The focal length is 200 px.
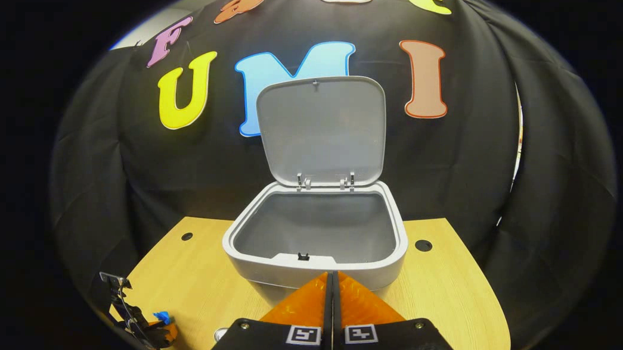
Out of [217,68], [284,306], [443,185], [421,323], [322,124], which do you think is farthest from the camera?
[443,185]

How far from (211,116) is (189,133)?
0.12 meters

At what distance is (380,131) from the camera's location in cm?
25.8

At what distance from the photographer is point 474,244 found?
47.4 centimetres

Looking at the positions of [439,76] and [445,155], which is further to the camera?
[445,155]

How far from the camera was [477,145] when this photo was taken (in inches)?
17.06

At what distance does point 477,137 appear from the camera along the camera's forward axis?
0.42 m

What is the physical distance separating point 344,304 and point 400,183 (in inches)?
21.49

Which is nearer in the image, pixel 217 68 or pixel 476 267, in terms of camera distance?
pixel 476 267

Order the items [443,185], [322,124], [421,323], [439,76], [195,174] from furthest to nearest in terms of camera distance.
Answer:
1. [195,174]
2. [443,185]
3. [439,76]
4. [322,124]
5. [421,323]

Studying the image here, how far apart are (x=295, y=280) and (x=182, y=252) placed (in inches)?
23.83

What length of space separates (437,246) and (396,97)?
19.54 inches

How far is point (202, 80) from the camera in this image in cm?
47.6

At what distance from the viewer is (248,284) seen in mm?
395

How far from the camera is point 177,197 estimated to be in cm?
68.2

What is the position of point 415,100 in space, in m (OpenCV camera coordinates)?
(0.290, -0.253, 0.451)

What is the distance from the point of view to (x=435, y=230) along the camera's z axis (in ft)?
1.61

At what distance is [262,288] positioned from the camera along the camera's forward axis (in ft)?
0.61

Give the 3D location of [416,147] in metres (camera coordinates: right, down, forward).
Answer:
(0.312, -0.100, 0.507)

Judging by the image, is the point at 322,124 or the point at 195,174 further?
the point at 195,174

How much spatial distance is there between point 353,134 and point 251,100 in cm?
37.7

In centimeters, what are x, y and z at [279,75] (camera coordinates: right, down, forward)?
(-9.7, -32.0, 46.3)

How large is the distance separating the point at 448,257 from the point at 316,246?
362 mm
